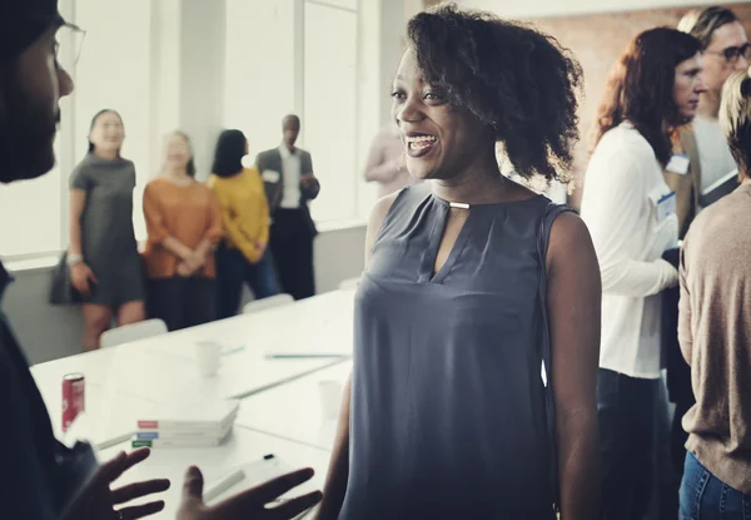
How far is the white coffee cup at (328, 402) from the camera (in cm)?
205.9
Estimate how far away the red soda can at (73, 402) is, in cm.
196.0
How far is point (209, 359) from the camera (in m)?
2.461
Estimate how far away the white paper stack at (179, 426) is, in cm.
184.1
